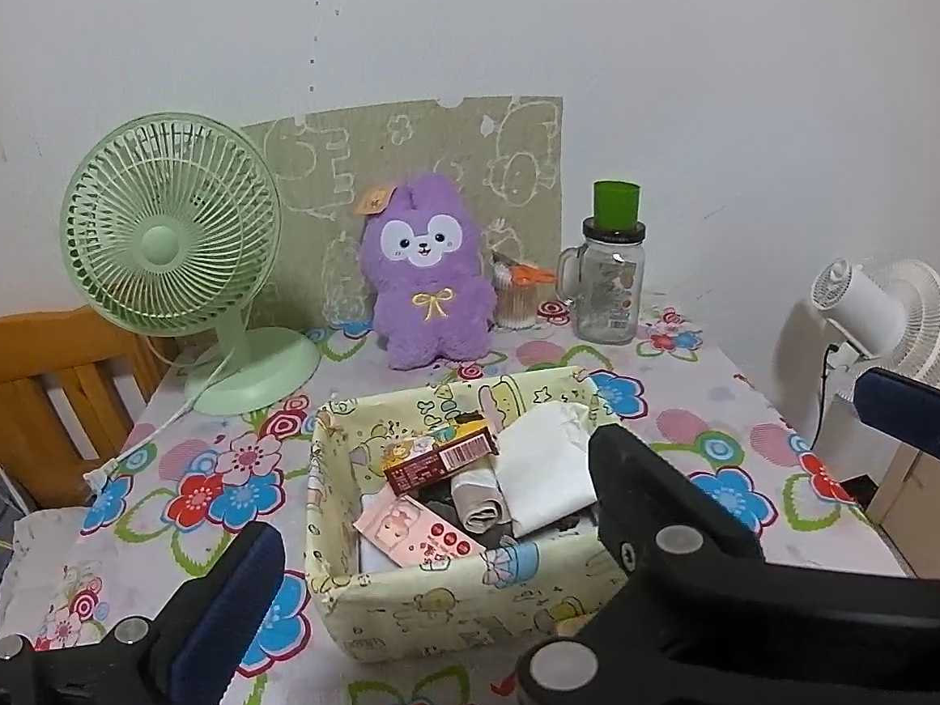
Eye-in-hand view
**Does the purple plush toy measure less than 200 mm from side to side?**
Yep.

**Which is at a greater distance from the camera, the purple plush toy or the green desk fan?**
purple plush toy

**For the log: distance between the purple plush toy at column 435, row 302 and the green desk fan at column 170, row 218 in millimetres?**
289

